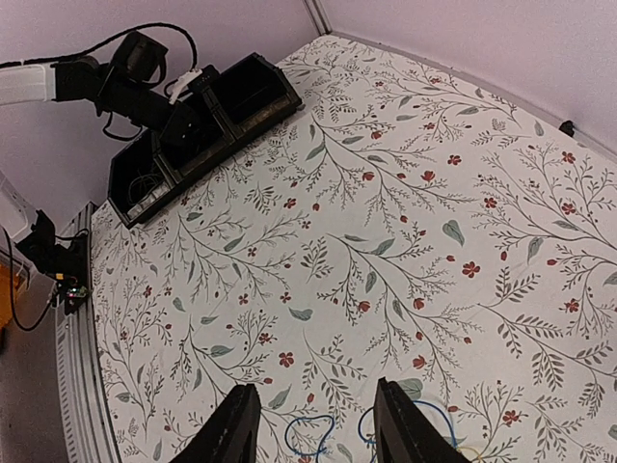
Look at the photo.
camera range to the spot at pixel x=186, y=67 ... 642mm
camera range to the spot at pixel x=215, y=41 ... 638mm
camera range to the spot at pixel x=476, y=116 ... 383mm
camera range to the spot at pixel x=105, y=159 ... 670mm
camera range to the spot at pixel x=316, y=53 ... 637mm
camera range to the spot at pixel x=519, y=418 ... 200mm
